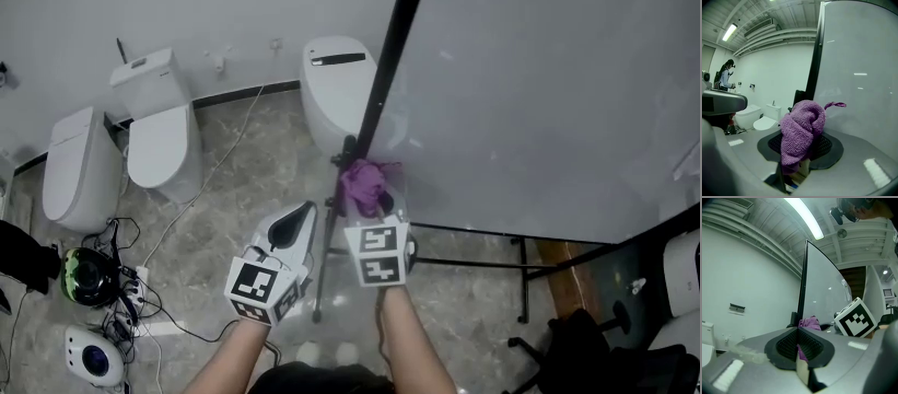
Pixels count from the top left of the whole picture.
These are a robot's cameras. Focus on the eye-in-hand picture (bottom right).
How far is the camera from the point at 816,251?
15.87 inches

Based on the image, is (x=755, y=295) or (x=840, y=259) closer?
(x=755, y=295)

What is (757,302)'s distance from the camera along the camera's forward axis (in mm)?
1054

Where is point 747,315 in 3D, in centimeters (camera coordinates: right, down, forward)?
(-101.9, 37.4, 84.1)

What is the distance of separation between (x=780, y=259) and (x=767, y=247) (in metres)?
0.50

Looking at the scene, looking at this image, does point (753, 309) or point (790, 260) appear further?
point (790, 260)

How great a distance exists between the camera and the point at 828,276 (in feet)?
1.37

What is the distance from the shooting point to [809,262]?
1.031 feet

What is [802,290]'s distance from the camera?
0.809 feet

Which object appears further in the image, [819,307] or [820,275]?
[820,275]

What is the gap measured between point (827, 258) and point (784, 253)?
1344 mm

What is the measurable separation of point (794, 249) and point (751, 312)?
2007 mm

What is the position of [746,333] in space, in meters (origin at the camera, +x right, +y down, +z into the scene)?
(-1.041, 0.739, 0.733)

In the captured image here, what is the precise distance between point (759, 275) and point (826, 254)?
6.448ft

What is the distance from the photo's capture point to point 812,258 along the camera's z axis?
0.35 meters

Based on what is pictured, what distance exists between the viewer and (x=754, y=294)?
101.6cm

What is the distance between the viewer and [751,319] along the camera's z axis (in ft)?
2.90
